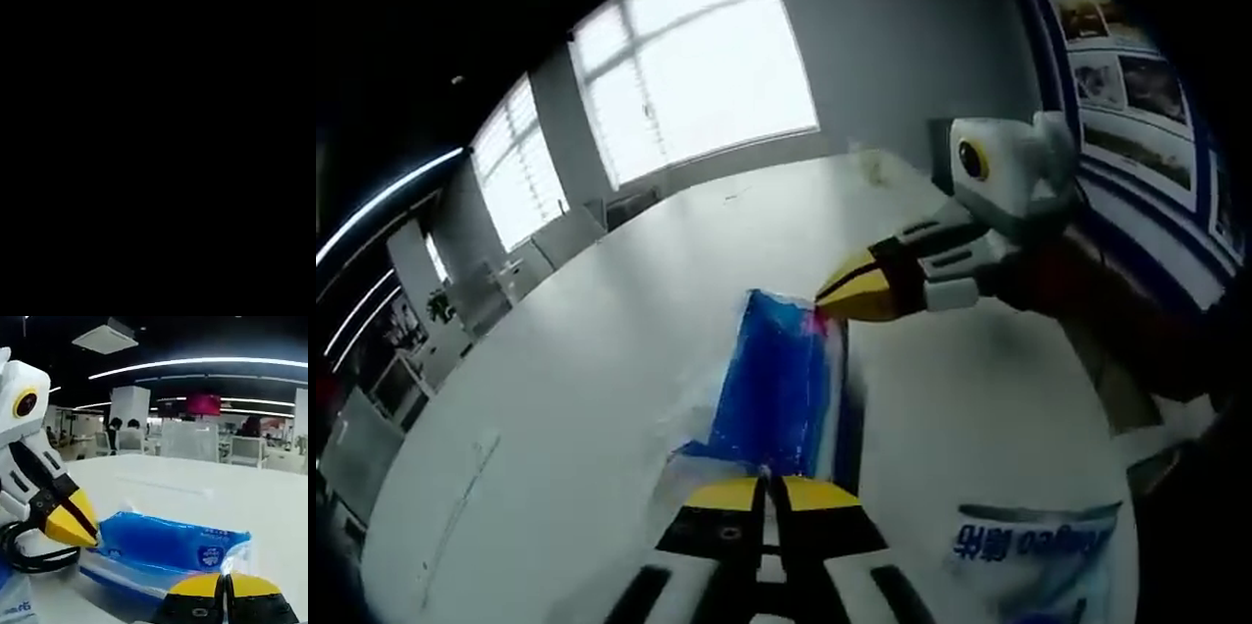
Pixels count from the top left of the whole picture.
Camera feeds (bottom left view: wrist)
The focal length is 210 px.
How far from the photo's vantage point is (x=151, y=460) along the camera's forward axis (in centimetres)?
106.9

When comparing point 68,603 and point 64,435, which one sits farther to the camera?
point 64,435

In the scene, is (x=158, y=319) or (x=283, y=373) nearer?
(x=158, y=319)

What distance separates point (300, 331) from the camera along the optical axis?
2.193 m

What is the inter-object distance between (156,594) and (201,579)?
0.053 meters

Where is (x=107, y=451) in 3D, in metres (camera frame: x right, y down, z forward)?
(-0.881, -0.333, 3.807)

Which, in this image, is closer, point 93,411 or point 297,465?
point 297,465

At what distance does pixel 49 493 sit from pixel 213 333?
3844 mm

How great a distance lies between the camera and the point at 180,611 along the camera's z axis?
0.070m

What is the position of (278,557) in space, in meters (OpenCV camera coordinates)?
(0.150, 0.110, 0.208)

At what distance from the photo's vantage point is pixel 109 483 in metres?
0.590

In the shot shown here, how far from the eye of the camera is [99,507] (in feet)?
1.300

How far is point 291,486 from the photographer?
580 millimetres

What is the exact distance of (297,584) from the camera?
151mm

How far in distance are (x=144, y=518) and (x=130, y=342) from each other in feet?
12.636

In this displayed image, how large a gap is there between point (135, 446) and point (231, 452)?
158.8 cm

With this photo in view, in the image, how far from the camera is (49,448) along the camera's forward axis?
204mm
